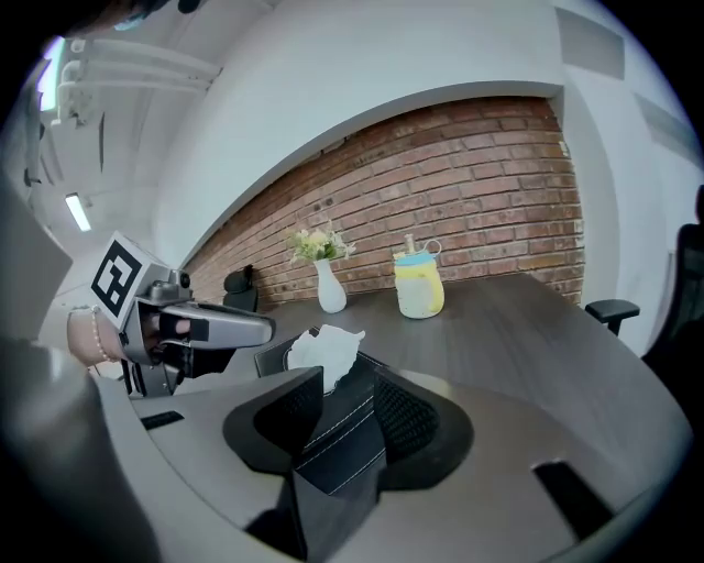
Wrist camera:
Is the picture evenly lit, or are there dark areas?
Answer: Brightly lit, with black corners
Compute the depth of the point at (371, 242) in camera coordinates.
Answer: 0.690 m
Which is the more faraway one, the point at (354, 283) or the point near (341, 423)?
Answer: the point at (354, 283)
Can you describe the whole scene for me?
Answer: A dark grey table stands in a room with white walls and a brick section behind it. On the table are a white vase of flowers, a yellow and white bottle with a blue band, and a crumpled white item lying on something black with light stitching. Black gripper jaws reach in from the bottom, and on the left a hand wearing a beaded bracelet is by another gripper device with a black-and-white marker.
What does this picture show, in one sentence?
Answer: It is a fisheye view over black gripper jaws facing a crumpled white item on a table, with a flower vase and a yellow and white bottle in front of a brick wall.
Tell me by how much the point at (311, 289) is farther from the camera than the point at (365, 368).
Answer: 0.732 m
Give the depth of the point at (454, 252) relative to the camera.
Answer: 0.566 m
